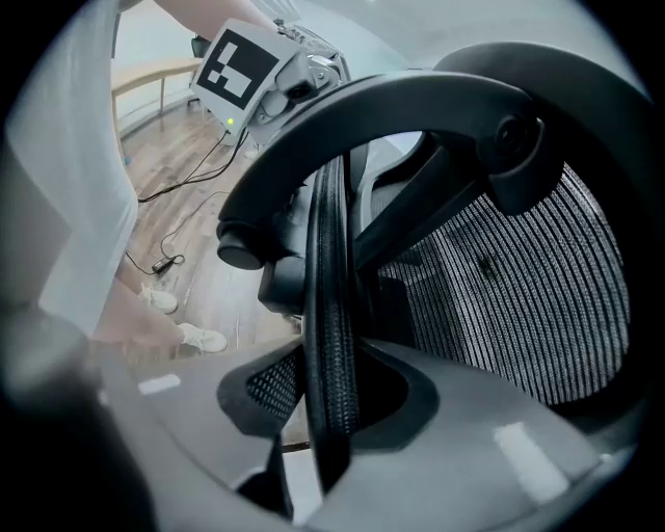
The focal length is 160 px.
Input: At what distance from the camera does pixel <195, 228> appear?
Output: 84.4 cm
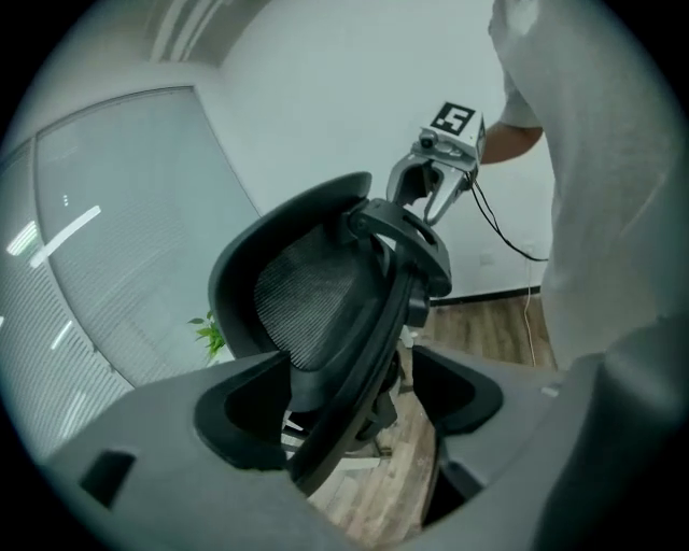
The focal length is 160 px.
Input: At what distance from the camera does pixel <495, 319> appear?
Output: 87.3 cm
